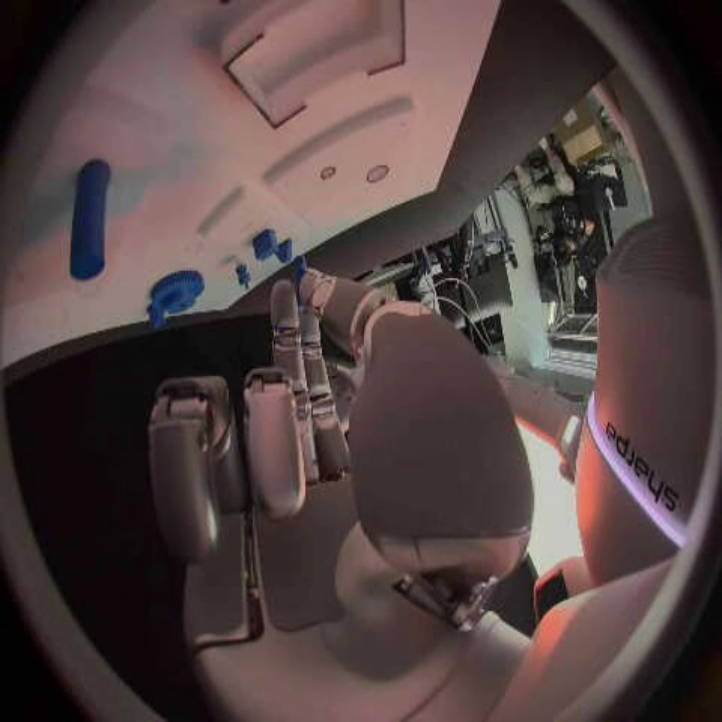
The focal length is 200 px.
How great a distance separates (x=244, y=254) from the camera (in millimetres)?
192

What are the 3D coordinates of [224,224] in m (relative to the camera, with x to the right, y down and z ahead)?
(-0.108, -0.090, 0.134)

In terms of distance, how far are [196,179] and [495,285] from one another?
1676 mm

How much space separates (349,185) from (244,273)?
135mm

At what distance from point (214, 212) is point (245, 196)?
0.026 metres

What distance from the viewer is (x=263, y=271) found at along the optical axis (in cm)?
27.6

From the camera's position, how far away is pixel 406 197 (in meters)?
0.231

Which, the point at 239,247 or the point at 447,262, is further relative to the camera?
the point at 447,262

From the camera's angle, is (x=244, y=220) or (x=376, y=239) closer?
(x=244, y=220)

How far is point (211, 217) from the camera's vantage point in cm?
11.7

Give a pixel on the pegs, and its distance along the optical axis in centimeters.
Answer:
(263,239), 16.9 centimeters

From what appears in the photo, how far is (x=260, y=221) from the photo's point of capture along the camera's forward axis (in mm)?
155

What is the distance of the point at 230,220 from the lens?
133 mm

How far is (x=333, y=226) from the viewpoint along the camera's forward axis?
0.771 feet

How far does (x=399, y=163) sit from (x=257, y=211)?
13.3 centimetres

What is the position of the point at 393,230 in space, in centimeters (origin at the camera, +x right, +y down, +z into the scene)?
(7.1, -19.5, 34.9)

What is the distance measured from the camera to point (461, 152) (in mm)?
160

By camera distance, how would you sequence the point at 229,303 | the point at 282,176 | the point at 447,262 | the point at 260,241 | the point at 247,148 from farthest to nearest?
the point at 447,262
the point at 229,303
the point at 260,241
the point at 282,176
the point at 247,148
